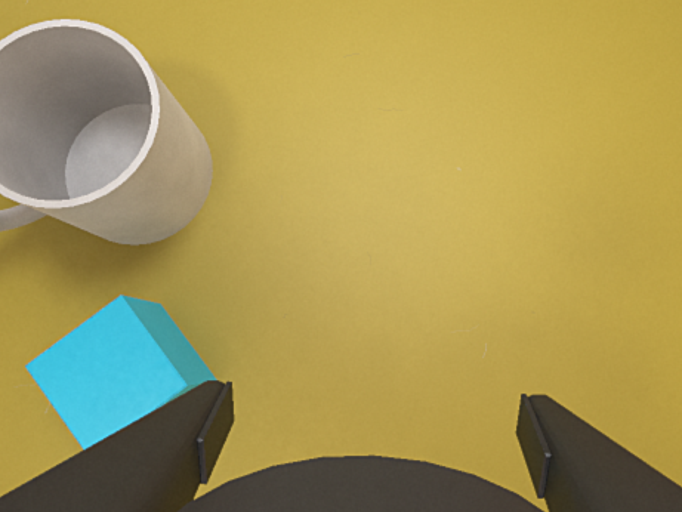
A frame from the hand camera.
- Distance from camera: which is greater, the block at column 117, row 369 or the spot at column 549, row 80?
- the spot at column 549, row 80
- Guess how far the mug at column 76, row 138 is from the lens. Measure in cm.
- about 32.6 cm
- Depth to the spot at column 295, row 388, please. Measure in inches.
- about 11.9 in
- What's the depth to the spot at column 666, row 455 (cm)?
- about 28.6 cm
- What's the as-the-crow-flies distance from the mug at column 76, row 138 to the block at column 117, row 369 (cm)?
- about 14.0 cm
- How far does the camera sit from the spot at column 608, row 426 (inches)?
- about 11.4 in
